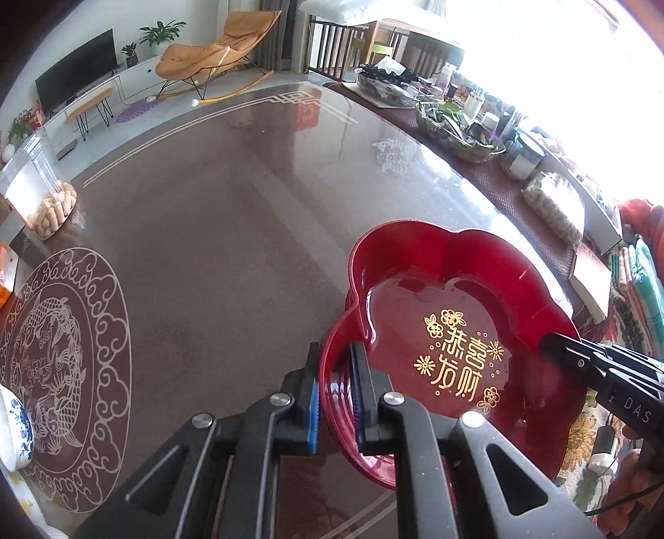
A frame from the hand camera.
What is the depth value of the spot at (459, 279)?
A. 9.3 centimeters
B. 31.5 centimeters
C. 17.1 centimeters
C.
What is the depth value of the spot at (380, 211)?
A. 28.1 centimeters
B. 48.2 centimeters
A.
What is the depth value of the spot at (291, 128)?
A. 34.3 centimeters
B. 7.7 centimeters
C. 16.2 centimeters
A.
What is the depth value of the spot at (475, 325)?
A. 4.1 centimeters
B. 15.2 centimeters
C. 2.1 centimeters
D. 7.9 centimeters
B.
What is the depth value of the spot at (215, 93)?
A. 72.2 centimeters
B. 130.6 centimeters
B.
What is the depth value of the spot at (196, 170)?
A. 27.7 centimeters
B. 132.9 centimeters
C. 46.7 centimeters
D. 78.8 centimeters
A.
